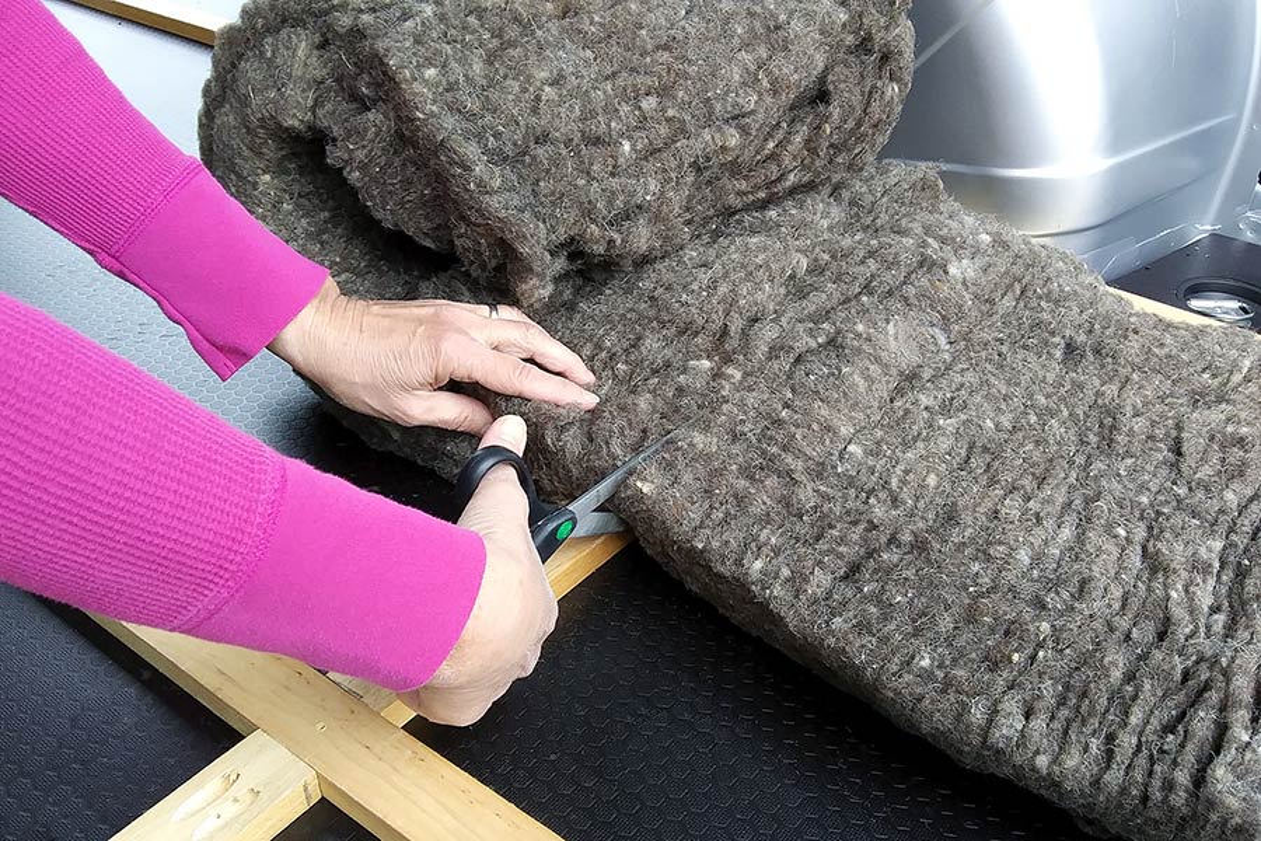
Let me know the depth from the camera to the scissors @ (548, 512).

882 millimeters

